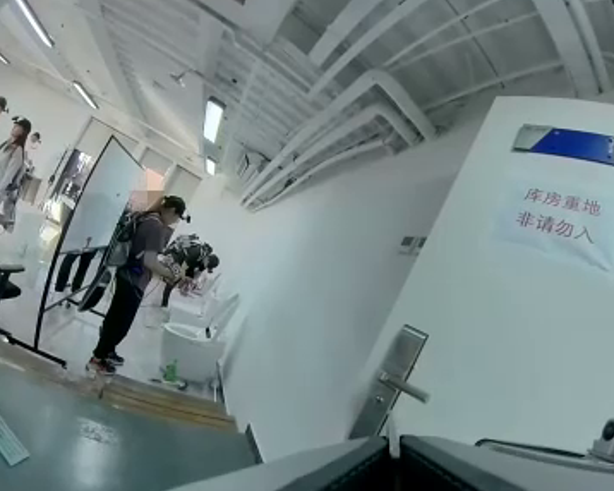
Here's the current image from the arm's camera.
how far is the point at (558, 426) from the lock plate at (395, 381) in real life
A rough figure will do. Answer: 36 cm
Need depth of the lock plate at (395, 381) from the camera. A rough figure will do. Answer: 51 cm
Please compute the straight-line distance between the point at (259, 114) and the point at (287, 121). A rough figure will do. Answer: 31 cm
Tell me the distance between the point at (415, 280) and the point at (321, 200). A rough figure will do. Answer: 189 cm
